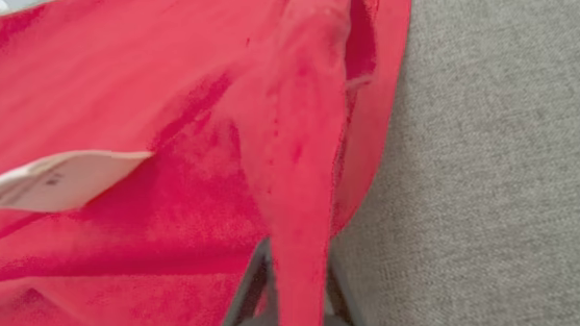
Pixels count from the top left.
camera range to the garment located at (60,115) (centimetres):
23.3
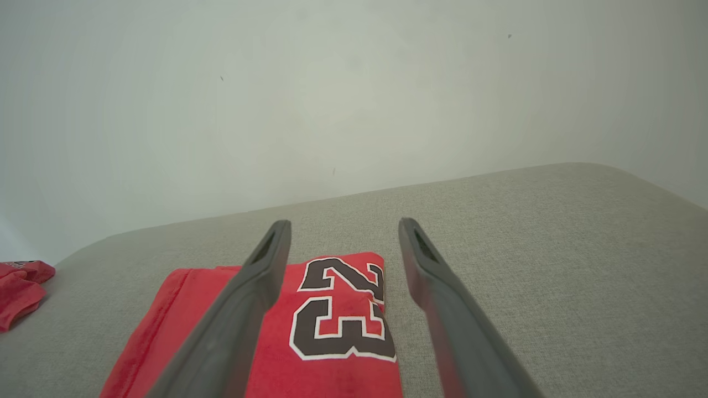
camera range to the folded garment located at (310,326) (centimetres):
19.7
